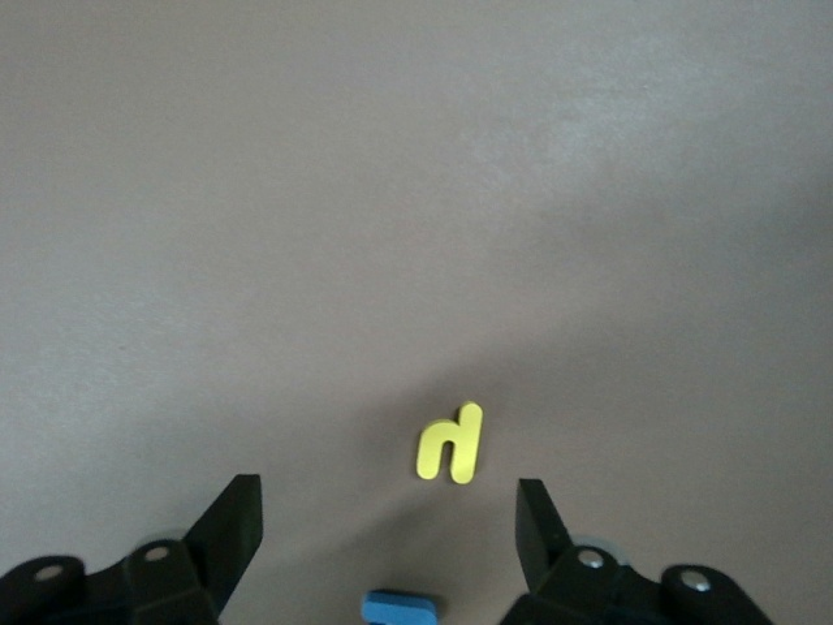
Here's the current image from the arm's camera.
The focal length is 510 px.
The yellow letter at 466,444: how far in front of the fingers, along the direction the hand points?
Around 43 millimeters forward.
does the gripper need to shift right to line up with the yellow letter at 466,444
yes
